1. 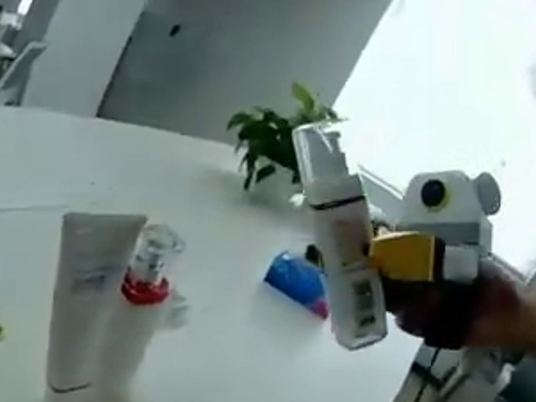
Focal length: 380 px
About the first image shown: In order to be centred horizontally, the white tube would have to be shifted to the right.
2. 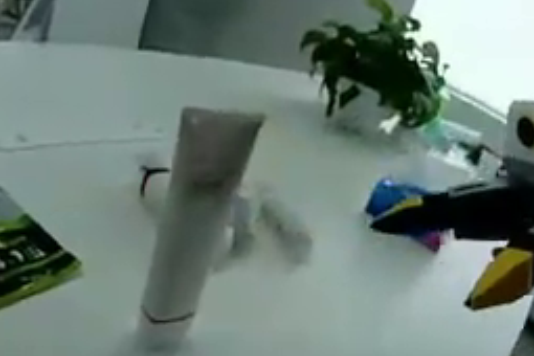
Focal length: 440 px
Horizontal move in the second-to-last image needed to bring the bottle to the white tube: left.
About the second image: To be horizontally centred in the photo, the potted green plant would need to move left.
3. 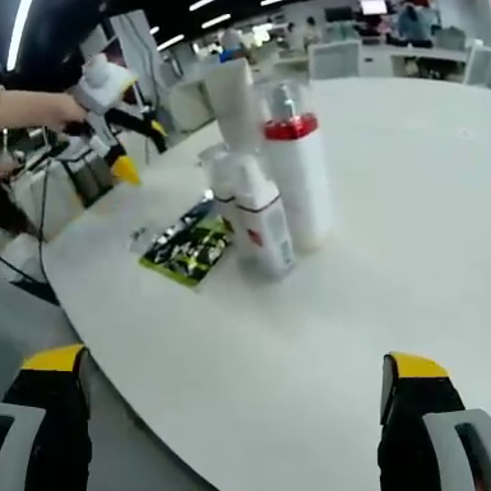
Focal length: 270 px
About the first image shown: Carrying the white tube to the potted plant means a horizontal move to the right in the frame.
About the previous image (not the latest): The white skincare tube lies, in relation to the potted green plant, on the left side of it in the image.
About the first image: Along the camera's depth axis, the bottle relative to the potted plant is closer.
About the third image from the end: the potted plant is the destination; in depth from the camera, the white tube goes farther
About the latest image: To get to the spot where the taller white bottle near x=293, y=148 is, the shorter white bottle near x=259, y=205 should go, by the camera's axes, 0.027m right, 0.045m up and 0.002m back.
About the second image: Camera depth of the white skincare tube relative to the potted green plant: closer.
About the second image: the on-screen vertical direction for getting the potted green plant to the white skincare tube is down
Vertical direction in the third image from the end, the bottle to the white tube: down.
